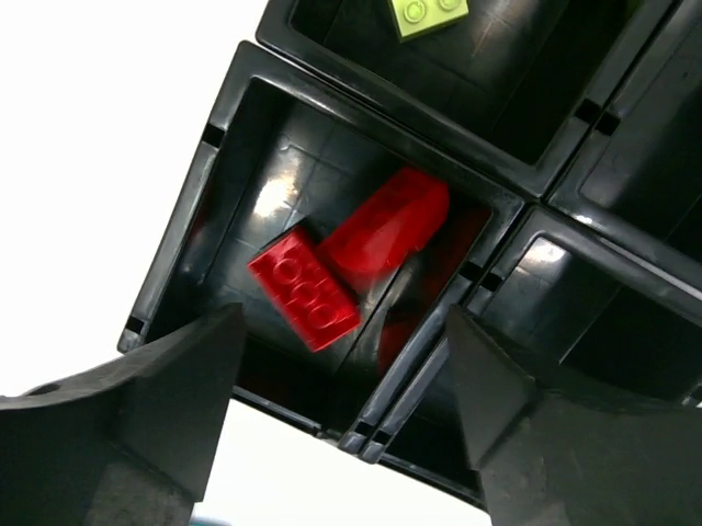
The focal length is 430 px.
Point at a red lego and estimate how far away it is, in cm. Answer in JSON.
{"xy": [313, 301], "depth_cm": 22.9}
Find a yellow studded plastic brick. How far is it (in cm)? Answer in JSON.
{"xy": [415, 16], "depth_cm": 19.3}
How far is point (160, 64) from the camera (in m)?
0.223
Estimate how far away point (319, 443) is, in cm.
29.7
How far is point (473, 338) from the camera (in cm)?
11.5
